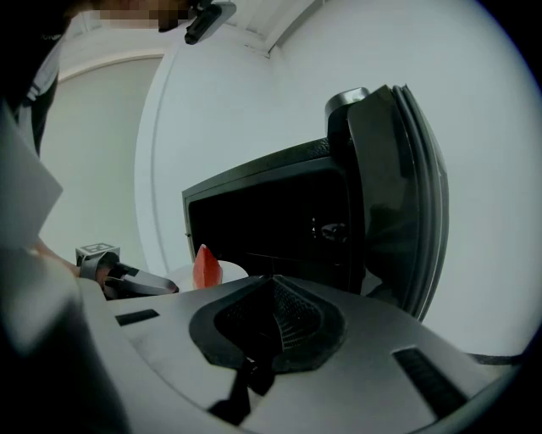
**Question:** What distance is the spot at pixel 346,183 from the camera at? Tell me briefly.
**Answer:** The z-distance from the camera to the spot at pixel 346,183 is 11.0 centimeters.

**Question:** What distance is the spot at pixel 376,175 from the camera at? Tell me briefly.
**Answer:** The z-distance from the camera to the spot at pixel 376,175 is 6.7 centimeters.

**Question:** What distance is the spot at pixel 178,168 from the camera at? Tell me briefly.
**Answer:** The z-distance from the camera to the spot at pixel 178,168 is 57.3 centimeters.

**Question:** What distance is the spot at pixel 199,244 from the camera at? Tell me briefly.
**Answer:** The z-distance from the camera to the spot at pixel 199,244 is 28.6 centimeters.

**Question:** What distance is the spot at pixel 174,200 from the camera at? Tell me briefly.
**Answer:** The z-distance from the camera to the spot at pixel 174,200 is 57.0 centimeters.

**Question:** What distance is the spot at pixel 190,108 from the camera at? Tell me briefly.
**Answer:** The z-distance from the camera to the spot at pixel 190,108 is 57.5 centimeters.

